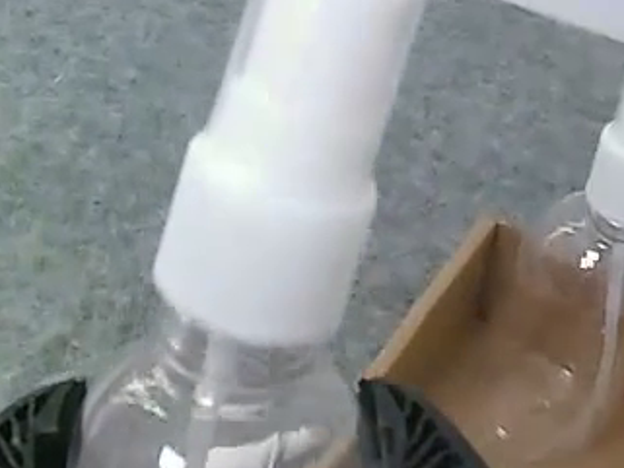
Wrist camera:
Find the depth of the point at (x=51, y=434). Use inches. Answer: 4.3 in from the camera.
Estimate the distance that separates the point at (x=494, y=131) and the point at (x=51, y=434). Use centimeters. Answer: It comes to 36.4 cm.
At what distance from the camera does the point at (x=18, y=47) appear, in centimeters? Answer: That's 44.9 cm.
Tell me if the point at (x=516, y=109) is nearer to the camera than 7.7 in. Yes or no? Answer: No
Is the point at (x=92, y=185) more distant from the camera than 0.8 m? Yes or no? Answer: No
